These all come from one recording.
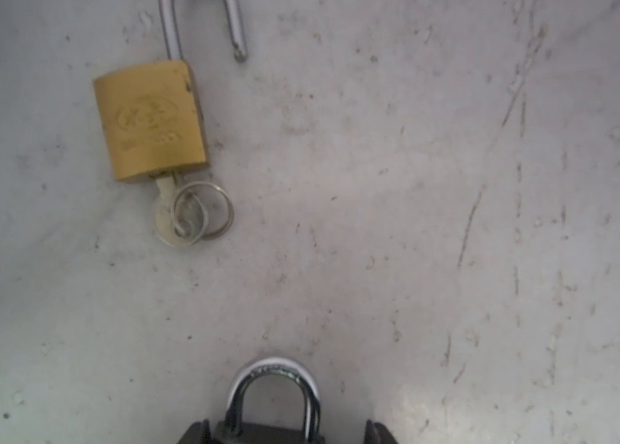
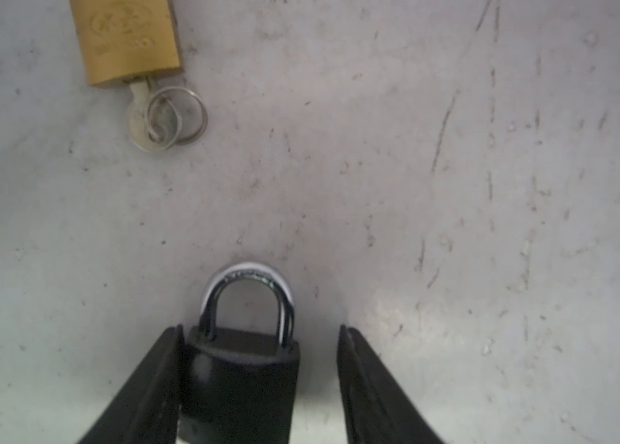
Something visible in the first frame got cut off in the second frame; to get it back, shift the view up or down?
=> up
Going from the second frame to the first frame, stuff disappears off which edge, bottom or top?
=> bottom
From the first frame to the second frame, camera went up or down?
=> down
